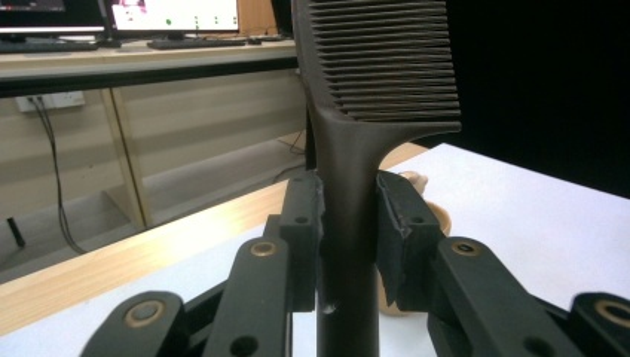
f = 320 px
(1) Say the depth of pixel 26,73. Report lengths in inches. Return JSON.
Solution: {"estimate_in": 28.9}
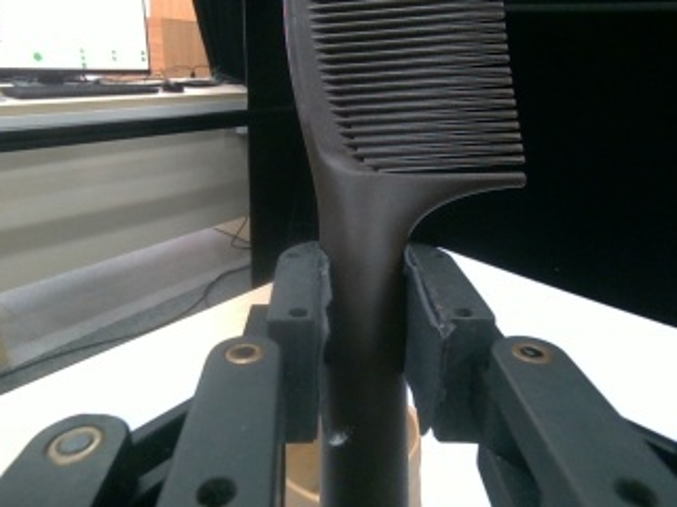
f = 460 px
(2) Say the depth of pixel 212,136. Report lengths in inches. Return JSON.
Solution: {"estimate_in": 61.5}
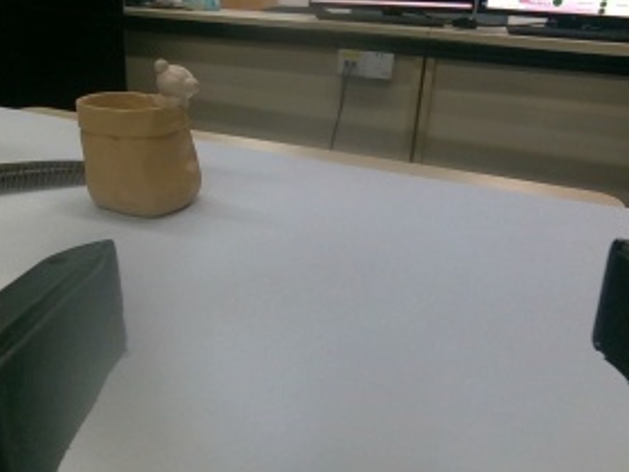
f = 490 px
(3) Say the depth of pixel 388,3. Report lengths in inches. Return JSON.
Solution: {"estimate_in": 66.6}
